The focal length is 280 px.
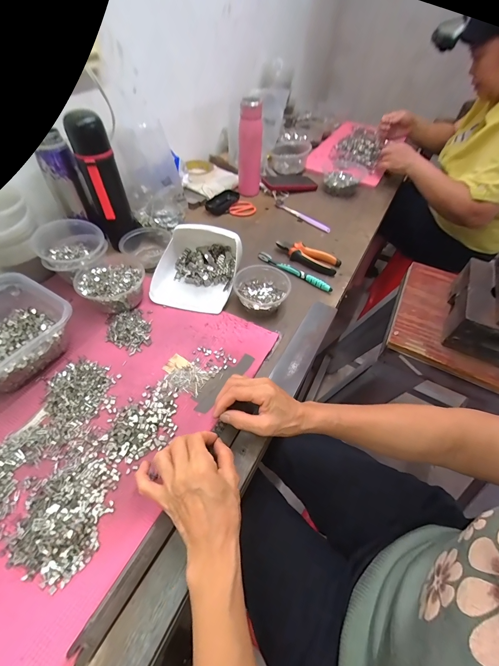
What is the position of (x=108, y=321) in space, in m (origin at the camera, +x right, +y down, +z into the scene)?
(-0.251, -0.021, 0.505)

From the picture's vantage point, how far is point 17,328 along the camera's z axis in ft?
1.561

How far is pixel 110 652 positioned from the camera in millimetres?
272

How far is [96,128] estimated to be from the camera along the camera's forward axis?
48.1cm

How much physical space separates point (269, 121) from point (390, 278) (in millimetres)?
753

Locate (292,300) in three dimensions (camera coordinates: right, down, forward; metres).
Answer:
(0.087, -0.066, 0.570)

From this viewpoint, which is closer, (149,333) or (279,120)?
(149,333)

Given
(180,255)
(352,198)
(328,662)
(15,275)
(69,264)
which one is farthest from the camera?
(352,198)

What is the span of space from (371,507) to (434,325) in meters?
0.379

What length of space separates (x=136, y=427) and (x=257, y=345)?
22.5cm

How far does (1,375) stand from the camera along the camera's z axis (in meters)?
0.390

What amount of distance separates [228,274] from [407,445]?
430mm

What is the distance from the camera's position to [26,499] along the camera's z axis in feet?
1.094

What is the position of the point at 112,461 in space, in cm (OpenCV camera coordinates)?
(-17.6, 16.4, 36.2)

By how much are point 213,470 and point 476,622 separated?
0.791 feet

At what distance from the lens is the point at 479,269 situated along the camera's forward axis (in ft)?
1.934

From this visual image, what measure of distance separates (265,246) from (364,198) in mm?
407

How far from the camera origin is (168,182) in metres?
0.627

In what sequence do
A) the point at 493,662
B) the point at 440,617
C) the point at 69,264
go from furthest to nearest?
the point at 69,264 → the point at 440,617 → the point at 493,662

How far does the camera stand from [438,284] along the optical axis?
68.0 centimetres

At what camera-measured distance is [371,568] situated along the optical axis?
0.381 m

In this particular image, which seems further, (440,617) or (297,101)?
(297,101)

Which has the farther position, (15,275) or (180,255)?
(180,255)
